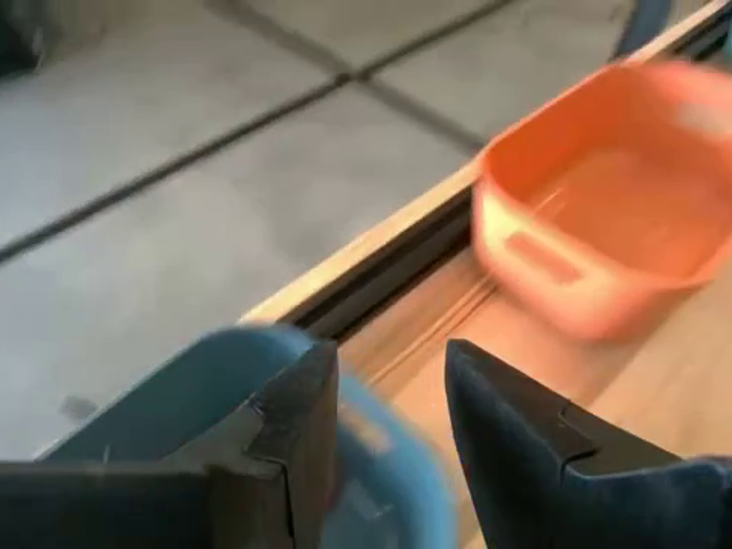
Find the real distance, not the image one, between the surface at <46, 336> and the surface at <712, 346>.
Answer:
5 feet
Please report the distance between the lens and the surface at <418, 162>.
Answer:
5 feet
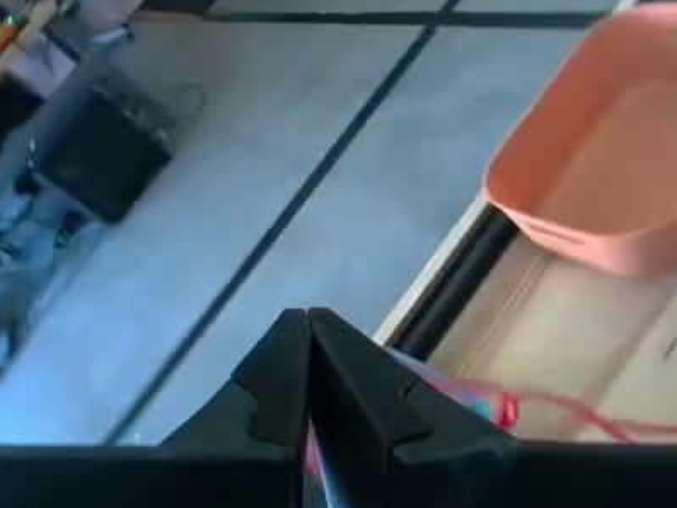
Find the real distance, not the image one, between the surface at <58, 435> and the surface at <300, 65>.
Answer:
6 feet
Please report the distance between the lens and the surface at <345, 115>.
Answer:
7 feet
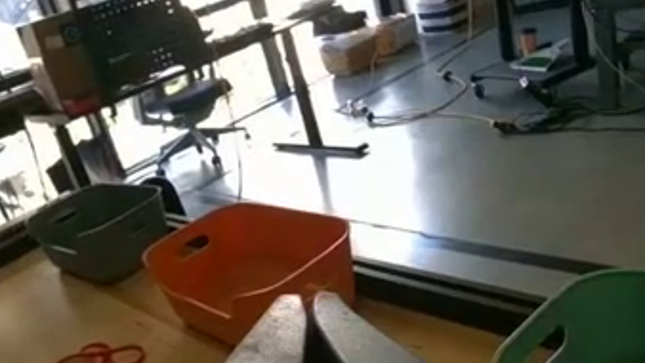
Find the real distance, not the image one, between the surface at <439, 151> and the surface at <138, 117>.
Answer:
6 feet
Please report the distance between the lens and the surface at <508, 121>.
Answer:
10 feet
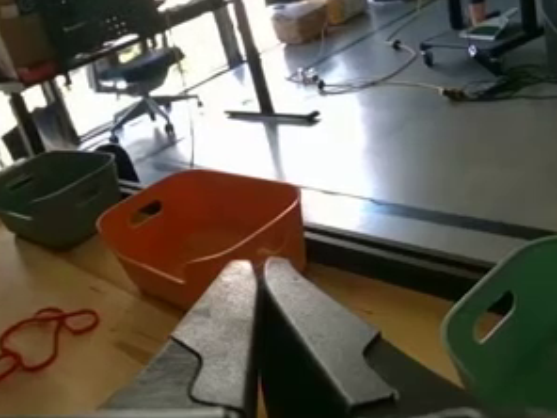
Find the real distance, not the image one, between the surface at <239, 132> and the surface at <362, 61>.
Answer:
4 feet
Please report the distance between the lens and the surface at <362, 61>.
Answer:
13 feet
